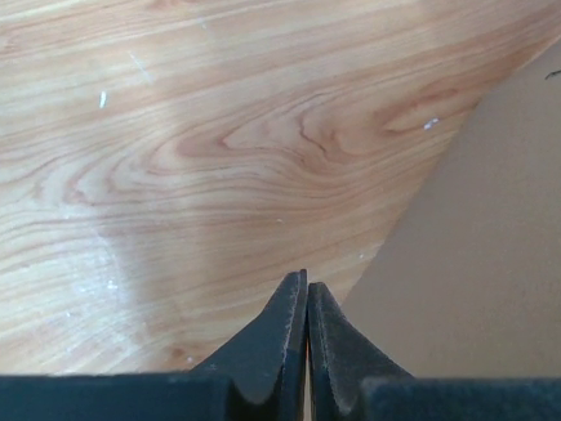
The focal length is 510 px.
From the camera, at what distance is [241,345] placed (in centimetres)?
9.2

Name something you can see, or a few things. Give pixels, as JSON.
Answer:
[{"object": "cardboard", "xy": [559, 220]}]

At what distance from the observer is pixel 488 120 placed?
25.3 centimetres

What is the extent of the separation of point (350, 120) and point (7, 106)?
0.160m

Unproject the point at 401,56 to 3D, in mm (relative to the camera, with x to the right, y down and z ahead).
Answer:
(63, -80, 260)

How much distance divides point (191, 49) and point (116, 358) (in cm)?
15.6

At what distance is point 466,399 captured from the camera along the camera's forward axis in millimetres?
33

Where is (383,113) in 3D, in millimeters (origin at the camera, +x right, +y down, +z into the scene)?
(54, -51, 263)

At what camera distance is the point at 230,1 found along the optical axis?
9.47 inches

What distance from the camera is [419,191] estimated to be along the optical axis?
27.0 cm

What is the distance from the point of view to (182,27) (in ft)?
0.781

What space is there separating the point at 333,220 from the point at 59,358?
15.2 cm

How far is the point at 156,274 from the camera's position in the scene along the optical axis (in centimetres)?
25.2

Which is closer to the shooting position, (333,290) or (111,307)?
(111,307)

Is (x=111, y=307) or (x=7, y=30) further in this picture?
(x=111, y=307)

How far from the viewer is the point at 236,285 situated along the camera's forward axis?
0.260 m

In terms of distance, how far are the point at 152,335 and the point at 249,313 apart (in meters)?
0.050

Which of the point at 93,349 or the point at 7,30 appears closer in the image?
the point at 7,30
